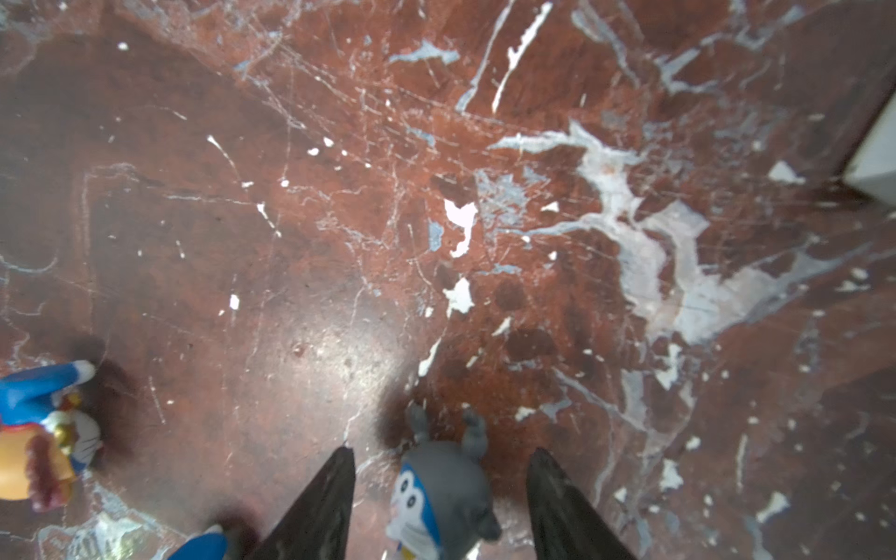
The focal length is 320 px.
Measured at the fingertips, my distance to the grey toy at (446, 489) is 8 mm.
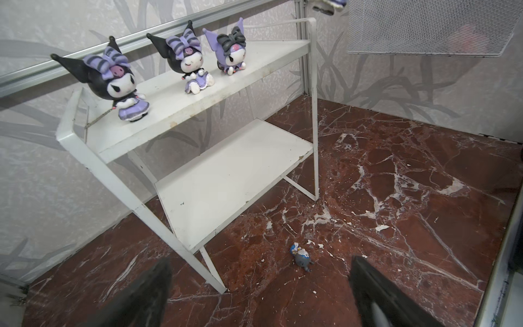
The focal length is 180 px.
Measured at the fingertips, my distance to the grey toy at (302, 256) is 299 mm.
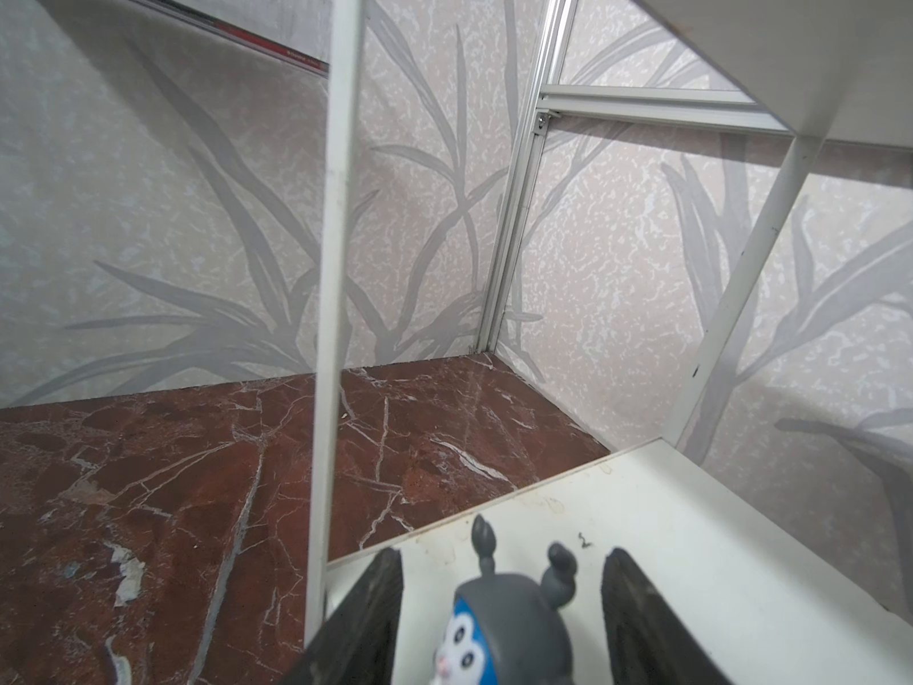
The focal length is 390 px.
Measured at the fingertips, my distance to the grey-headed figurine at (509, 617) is 17 mm.
